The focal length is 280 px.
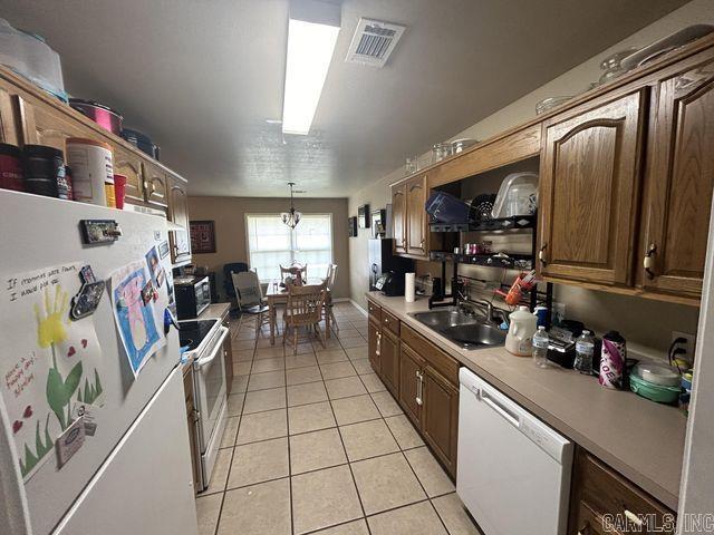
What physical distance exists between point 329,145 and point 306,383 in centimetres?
243

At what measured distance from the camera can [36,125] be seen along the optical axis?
896 mm

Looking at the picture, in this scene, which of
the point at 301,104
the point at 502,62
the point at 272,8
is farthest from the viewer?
the point at 301,104

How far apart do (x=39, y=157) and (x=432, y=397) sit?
2037 millimetres

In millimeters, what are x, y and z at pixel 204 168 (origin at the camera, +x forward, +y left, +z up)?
(3459, 1890, 1226)

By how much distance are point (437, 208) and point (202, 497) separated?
2.43m

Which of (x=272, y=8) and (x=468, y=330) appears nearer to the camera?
(x=272, y=8)

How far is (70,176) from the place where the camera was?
31.3 inches

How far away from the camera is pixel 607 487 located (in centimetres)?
84

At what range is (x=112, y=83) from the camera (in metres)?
1.52

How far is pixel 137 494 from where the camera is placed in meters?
0.72

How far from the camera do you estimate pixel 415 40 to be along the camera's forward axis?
1.26 meters

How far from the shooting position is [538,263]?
1.37 meters

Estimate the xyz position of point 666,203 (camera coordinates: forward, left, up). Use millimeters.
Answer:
(891, -990, 205)

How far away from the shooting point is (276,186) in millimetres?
4754

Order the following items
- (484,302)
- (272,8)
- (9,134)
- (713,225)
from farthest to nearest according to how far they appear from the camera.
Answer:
(484,302), (272,8), (9,134), (713,225)

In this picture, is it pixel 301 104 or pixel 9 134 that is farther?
pixel 301 104

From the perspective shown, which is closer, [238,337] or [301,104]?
[301,104]

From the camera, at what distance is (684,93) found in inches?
33.1

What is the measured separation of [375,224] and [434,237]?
208 cm

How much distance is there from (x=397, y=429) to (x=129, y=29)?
280cm

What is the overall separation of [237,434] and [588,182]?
8.91 ft

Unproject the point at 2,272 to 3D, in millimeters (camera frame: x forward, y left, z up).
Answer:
(389, 494, -7)
